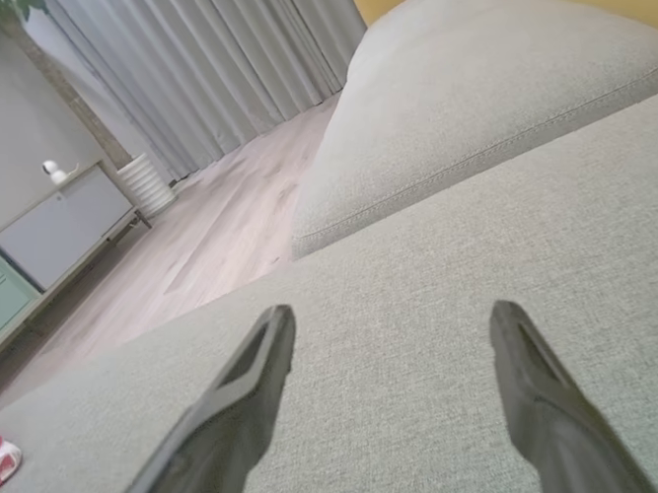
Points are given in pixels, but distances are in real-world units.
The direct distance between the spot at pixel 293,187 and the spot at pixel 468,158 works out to 1.7 m.
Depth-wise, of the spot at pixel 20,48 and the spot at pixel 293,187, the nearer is the spot at pixel 293,187.
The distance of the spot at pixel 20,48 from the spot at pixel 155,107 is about 0.9 m.
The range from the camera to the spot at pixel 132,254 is 2.9 m.
